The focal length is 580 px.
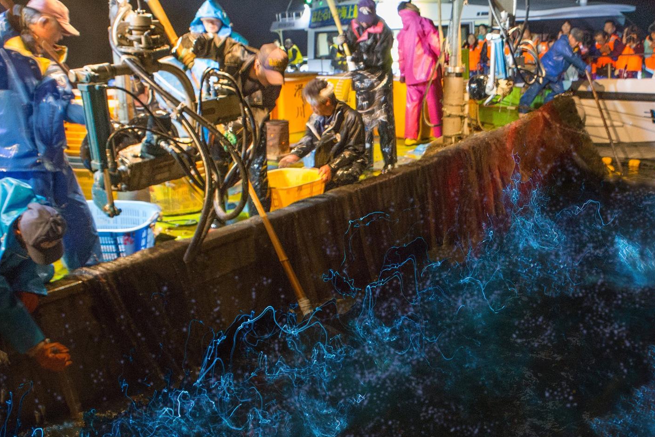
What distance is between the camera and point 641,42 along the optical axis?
14.6m

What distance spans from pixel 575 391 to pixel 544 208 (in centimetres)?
413

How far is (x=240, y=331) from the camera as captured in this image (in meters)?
4.10

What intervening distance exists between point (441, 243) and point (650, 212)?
3.89m

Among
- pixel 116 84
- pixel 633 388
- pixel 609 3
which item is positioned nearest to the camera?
pixel 633 388

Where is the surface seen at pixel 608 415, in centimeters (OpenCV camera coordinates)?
(189, 132, 387)

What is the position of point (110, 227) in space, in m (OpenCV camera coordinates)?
(-1.95, 0.08, 5.31)

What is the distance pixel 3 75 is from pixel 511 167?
18.4ft

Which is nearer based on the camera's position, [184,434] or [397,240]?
[184,434]

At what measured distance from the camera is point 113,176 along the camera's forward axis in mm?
3073

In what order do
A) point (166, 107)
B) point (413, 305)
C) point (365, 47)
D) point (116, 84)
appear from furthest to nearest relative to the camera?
point (365, 47) > point (116, 84) > point (413, 305) > point (166, 107)

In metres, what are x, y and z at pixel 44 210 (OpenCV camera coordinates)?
(-1.42, -0.04, 2.99)

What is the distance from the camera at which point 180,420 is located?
12.0ft

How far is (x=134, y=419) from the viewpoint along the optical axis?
3463mm

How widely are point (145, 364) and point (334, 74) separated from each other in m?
9.25

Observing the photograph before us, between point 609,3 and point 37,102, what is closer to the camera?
point 37,102

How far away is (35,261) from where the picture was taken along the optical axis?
9.67ft

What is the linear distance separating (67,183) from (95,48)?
14974mm

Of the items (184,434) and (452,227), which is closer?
(184,434)

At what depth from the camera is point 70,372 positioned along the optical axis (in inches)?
123

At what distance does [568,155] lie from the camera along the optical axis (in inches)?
349

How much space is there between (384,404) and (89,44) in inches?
655

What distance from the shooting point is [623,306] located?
5380 millimetres
